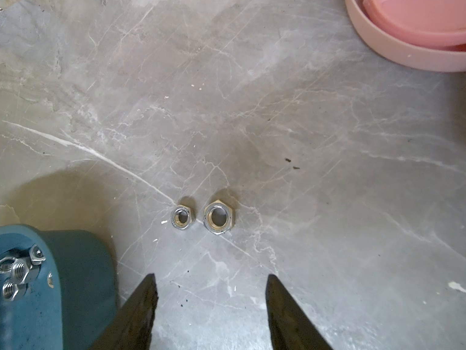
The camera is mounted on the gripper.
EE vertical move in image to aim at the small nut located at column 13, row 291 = down
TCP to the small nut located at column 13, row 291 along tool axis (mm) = 76
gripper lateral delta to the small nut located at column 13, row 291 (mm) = left by 204
